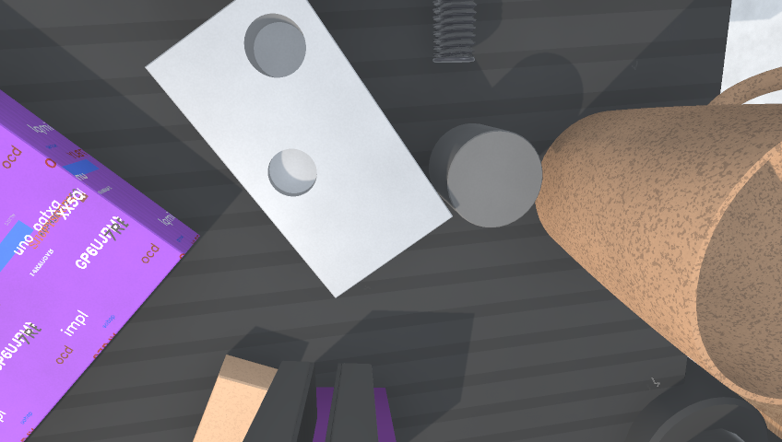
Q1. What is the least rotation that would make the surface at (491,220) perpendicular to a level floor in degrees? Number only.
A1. 90

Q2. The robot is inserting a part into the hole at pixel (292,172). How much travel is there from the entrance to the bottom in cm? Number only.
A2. 0.6

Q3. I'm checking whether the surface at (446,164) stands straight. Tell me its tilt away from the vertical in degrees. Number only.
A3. 1

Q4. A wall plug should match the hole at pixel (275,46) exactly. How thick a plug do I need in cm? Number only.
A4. 2.3

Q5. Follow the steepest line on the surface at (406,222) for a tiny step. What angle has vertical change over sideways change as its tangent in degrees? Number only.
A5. 0

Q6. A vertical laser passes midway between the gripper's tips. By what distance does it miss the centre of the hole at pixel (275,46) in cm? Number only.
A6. 6.6

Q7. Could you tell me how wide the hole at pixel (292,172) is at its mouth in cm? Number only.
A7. 2.0

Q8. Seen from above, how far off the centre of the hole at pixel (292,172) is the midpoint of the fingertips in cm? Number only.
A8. 2.0

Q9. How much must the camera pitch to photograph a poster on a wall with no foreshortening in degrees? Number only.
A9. 72

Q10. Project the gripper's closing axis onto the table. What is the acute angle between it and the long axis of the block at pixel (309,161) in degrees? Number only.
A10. 53

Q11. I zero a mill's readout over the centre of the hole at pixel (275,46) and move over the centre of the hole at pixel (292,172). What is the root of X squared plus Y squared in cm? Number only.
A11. 4.9

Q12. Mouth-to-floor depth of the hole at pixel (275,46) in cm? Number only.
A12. 2.6

